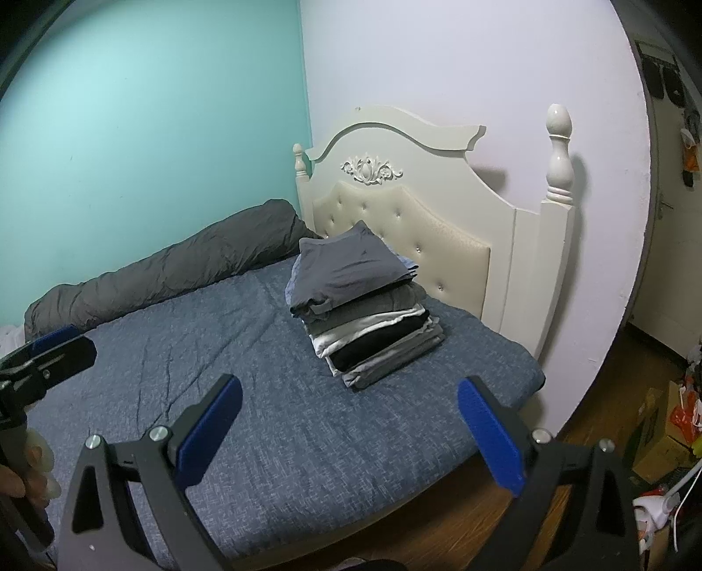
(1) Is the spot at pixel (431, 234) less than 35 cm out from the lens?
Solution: No
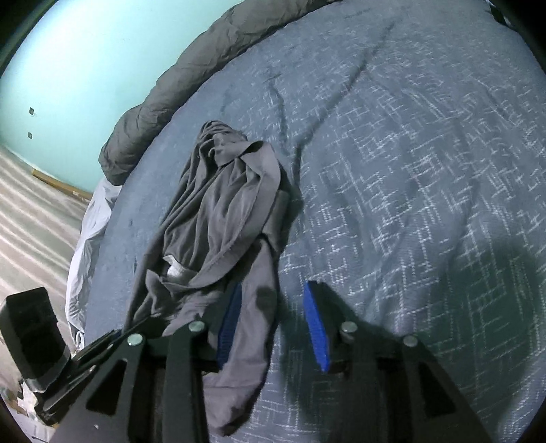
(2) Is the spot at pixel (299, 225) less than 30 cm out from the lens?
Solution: Yes
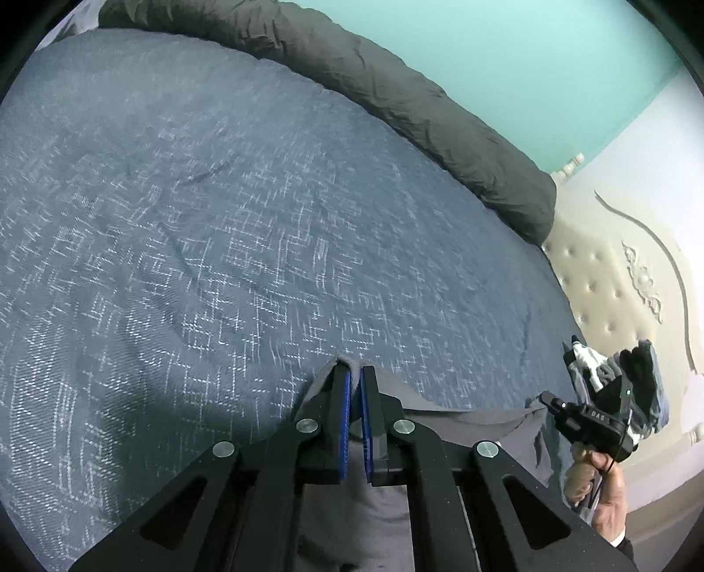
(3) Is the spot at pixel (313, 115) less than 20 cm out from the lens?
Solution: No
